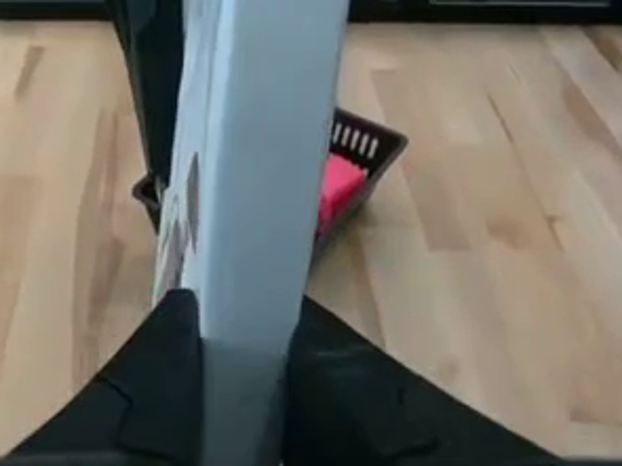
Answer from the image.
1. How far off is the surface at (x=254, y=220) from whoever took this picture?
8.4 cm
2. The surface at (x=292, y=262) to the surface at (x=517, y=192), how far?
46.4 cm
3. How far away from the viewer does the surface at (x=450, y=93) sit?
60.7 cm
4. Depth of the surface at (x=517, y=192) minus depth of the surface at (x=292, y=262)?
44.0 cm
